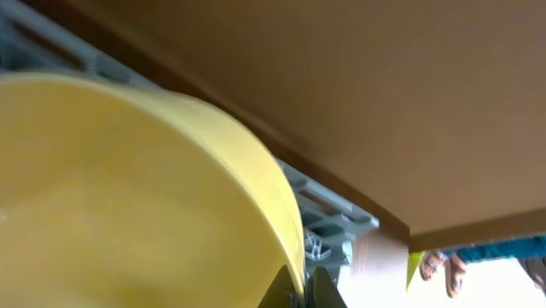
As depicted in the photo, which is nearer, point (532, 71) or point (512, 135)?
point (532, 71)

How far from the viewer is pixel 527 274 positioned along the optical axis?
2.347m

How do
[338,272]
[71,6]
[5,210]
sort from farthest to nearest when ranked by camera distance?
[338,272] → [71,6] → [5,210]

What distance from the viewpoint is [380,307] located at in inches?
18.53

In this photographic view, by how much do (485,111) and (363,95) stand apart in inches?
4.65

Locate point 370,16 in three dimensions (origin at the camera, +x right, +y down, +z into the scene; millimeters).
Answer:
(76, -106, 262)

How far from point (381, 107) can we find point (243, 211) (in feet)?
0.812

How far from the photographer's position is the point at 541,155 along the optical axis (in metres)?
0.353

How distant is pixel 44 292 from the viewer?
131 mm

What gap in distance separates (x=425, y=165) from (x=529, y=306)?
2.830m

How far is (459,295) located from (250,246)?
2.444 m

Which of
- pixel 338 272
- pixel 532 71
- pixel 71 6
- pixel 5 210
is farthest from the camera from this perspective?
pixel 338 272

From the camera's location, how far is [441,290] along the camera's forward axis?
2.013m

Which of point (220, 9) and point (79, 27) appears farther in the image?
point (79, 27)

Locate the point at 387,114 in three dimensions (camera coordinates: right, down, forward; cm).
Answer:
(11.6, -4.0, 34.1)

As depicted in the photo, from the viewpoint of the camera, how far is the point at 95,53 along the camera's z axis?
0.294 meters

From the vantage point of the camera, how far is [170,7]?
303mm

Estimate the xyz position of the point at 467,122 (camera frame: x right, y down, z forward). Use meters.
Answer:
(0.194, -0.032, 0.330)

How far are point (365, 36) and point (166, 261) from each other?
0.226 meters

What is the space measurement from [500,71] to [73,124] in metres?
0.309

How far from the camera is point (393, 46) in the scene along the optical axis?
27.7cm

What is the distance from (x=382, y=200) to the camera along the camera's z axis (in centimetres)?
48.9

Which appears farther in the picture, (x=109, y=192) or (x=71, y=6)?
(x=71, y=6)
